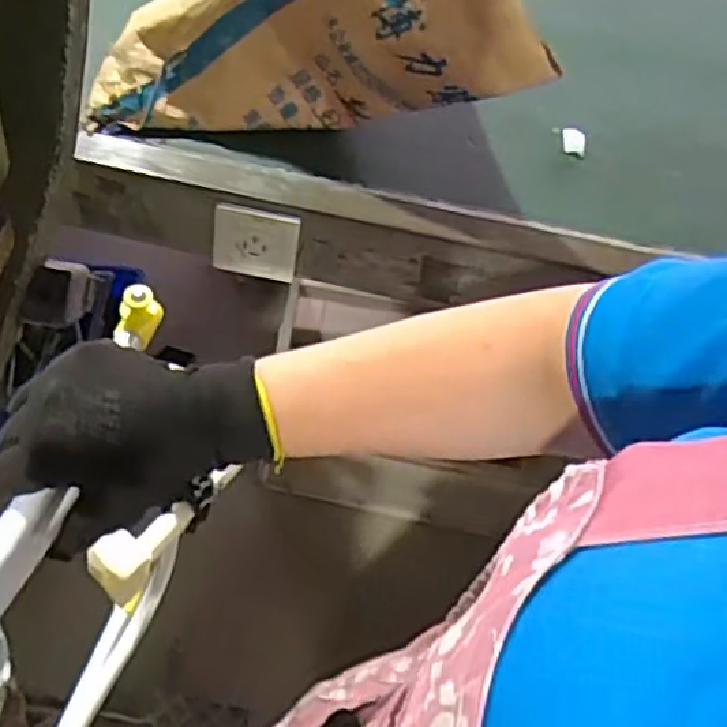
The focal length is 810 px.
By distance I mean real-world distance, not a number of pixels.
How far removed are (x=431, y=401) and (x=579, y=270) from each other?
46.7 cm

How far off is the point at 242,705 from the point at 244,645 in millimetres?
81

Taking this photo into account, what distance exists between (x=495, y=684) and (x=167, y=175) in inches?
26.31

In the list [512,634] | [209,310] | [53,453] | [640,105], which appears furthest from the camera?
[209,310]

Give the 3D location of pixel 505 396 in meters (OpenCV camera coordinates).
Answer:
(0.065, 0.014, 0.402)

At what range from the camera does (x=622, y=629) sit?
0.212 metres

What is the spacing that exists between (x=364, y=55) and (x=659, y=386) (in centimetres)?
55.9

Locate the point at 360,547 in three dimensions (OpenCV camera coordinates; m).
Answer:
(-0.011, 0.293, 1.389)

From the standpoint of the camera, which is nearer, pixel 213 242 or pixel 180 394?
pixel 180 394

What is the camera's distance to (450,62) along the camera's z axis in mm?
771

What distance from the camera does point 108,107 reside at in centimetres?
80.6

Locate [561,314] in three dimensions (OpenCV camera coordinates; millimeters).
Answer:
(92, -25, 400)

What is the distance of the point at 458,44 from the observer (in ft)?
2.478

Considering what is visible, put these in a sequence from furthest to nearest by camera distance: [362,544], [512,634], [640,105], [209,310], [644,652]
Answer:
[209,310], [362,544], [640,105], [512,634], [644,652]

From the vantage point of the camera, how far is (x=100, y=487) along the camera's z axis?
39.7 cm

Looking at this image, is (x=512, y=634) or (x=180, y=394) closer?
(x=512, y=634)

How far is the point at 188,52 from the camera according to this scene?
812 millimetres

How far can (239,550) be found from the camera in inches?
52.79

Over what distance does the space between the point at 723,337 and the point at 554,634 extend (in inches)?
5.82

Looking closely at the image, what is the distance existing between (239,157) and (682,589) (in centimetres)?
69.6

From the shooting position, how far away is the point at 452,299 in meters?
0.873

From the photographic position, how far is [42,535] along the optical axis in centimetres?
39.4

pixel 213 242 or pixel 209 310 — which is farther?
pixel 209 310
